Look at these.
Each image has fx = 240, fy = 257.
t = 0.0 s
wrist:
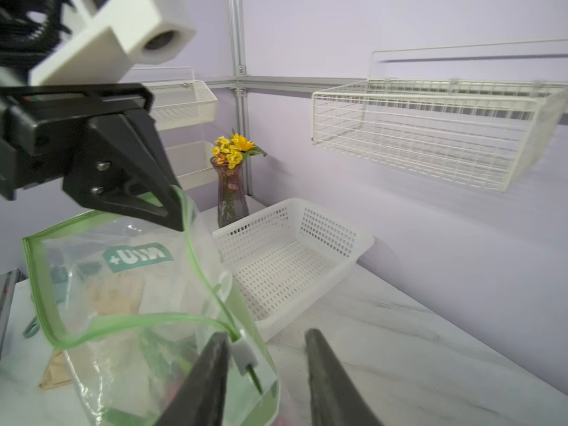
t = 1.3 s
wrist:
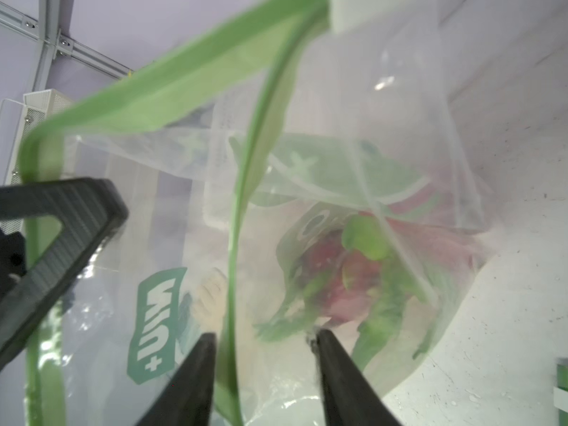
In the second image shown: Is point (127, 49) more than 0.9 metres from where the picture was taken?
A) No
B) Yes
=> A
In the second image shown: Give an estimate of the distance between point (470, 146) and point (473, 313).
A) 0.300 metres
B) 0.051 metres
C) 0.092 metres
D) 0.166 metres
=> D
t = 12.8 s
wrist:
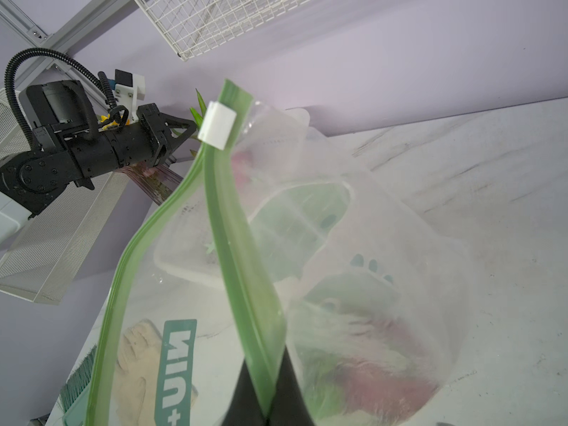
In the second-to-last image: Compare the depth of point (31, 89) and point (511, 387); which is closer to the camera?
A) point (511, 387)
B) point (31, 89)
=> A
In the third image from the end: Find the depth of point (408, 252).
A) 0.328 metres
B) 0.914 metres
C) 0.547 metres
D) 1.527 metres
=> C
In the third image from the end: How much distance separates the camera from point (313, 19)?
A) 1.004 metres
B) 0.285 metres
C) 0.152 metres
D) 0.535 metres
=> D
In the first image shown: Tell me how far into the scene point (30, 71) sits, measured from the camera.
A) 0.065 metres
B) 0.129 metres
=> B
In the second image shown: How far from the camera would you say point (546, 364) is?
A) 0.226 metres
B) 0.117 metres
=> A
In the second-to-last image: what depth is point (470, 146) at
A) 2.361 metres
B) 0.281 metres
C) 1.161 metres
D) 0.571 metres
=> B
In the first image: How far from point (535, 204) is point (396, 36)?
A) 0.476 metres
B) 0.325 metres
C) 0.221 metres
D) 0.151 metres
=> B
